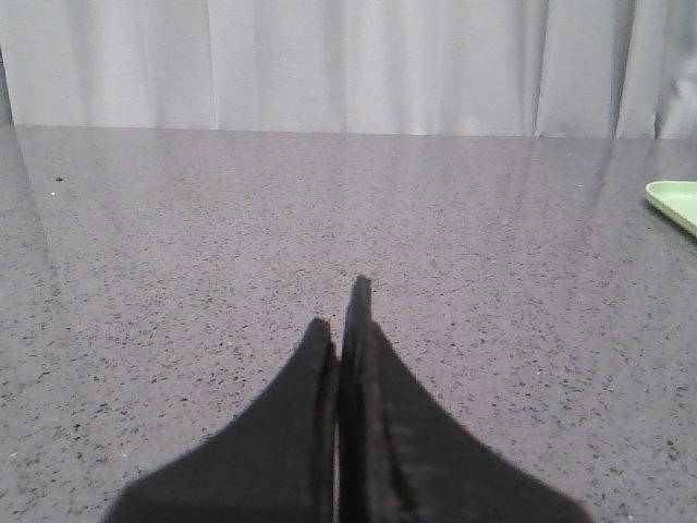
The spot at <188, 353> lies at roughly 10.6 inches from the camera.
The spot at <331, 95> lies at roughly 29.0 inches from the camera.
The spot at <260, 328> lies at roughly 11.4 inches from the camera.
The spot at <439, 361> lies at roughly 10.4 inches from the camera.
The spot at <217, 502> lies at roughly 2.2 inches from the camera.
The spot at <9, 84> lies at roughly 29.4 inches from the camera.
